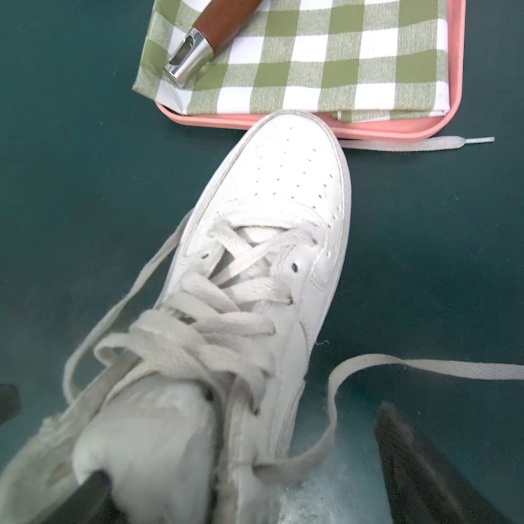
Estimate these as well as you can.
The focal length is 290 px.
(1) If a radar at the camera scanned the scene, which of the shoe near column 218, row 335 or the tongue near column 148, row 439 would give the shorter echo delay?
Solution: The tongue
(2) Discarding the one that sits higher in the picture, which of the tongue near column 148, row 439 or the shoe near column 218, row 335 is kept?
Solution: The tongue
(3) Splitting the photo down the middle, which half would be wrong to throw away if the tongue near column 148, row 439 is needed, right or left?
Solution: Left
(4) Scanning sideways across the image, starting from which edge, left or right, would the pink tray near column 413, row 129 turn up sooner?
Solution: Right
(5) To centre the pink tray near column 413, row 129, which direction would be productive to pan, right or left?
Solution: Right
